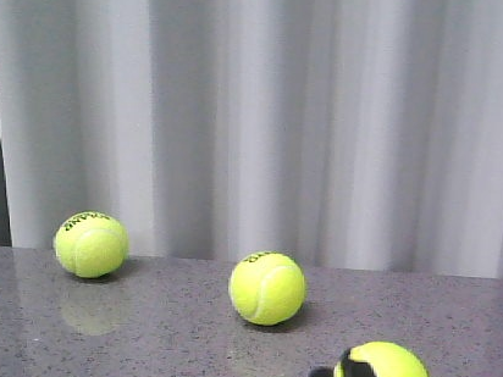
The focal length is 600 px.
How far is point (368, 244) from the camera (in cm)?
69.4
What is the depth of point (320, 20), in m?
0.632
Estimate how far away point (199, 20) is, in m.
0.630
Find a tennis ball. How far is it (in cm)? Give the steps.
Position in the image: (267, 288)
Endpoints: (228, 288), (305, 288)
Size in the image = 305 − 228 = 77 px
True size ≈ 6.8 cm
Depth = focal length × true size ÷ size in the image = 600 × 6.8 ÷ 77 = 53.0 cm
